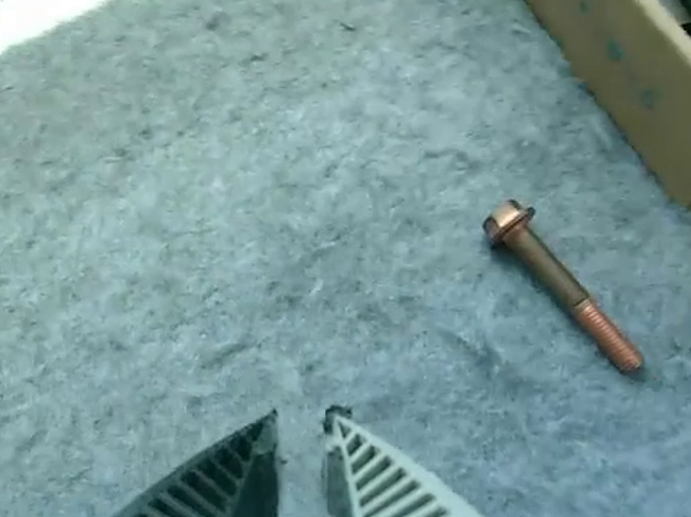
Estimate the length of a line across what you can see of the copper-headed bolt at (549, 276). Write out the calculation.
Actual size ~ 7.1 cm
Edge pixels: (499, 208), (617, 368)
Size in the image = sqrt((617 - 499)**2 + (368 - 208)**2) = 199 px
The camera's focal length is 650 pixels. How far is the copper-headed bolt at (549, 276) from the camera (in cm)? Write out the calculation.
Depth = focal length * actual size / size in the image = 650 * 7.1 / 199 = 23.2 cm
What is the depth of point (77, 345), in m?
0.26
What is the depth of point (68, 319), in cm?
26.6
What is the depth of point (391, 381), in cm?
24.1
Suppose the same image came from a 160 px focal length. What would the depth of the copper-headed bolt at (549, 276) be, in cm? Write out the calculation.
Depth = focal length * actual size / size in the image = 160 * 7.1 / 199 = 5.7 cm
